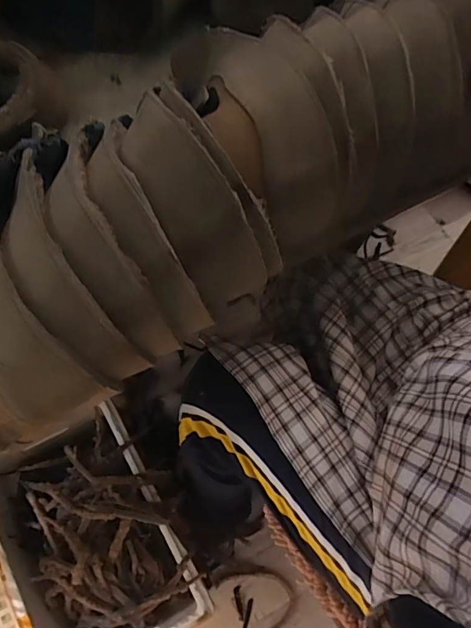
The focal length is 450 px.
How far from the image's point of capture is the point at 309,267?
56.4 cm

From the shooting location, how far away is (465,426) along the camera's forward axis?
25.4 cm

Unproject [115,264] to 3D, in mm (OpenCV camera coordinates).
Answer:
(-80, -29, 302)

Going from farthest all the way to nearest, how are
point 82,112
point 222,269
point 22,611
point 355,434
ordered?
point 22,611, point 82,112, point 355,434, point 222,269

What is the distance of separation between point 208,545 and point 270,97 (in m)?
0.754

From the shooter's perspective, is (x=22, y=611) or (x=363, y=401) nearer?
(x=363, y=401)

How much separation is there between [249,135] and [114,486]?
55.2 centimetres

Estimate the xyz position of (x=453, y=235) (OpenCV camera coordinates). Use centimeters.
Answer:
(54.8, -18.2, 120.7)

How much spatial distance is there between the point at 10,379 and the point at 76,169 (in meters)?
0.149

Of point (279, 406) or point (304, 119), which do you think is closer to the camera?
point (304, 119)

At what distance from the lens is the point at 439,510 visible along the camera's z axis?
0.245m

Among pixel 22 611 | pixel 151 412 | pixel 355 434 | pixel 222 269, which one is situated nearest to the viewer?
pixel 222 269

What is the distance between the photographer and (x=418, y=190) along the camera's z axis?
0.514m

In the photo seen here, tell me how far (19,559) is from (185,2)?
32.09 inches

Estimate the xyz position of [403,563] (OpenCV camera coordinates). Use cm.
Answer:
(10.2, 15.4, 26.0)

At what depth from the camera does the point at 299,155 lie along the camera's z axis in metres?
0.365

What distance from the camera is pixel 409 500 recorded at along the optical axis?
0.896 ft

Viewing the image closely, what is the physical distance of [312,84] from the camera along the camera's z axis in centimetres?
36.6

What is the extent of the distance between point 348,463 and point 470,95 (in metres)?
0.348

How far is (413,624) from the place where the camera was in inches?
8.73

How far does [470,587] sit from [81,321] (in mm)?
264

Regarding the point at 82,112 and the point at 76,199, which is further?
the point at 82,112

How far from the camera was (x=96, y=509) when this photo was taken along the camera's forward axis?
650 mm
